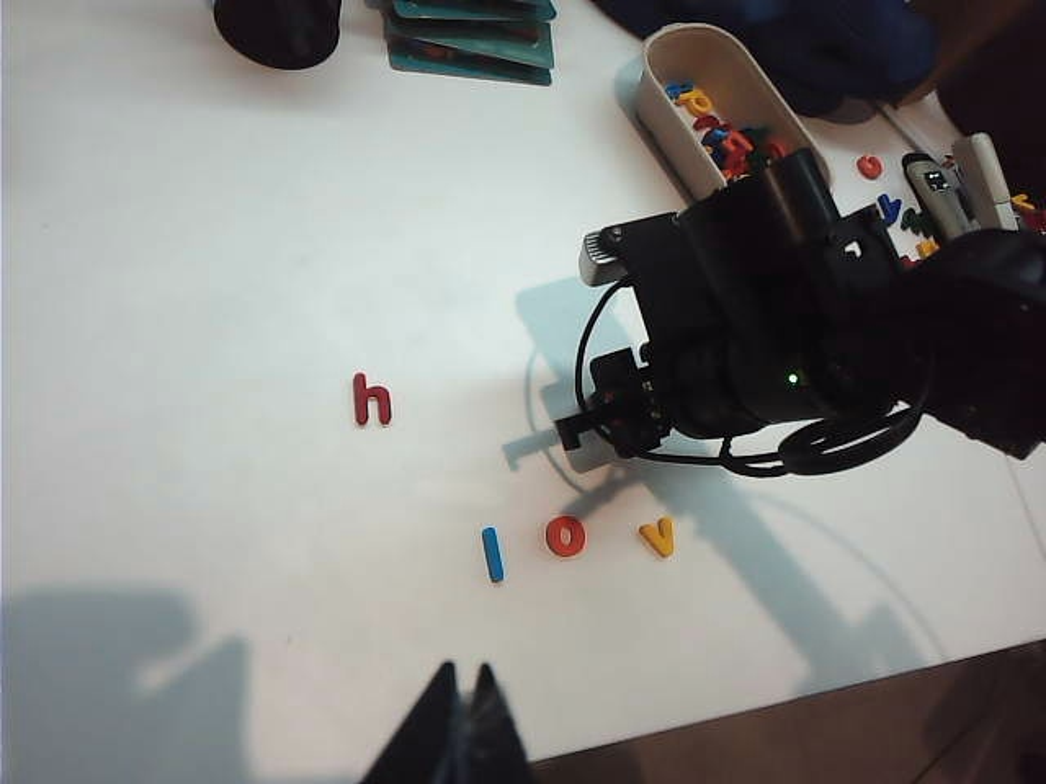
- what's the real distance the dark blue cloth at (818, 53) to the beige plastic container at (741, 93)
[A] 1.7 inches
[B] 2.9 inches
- B
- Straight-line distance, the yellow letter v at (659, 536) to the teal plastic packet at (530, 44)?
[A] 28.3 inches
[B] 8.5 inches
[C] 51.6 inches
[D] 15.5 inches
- D
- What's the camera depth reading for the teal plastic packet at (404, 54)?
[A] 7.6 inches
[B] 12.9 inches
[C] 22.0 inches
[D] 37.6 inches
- C
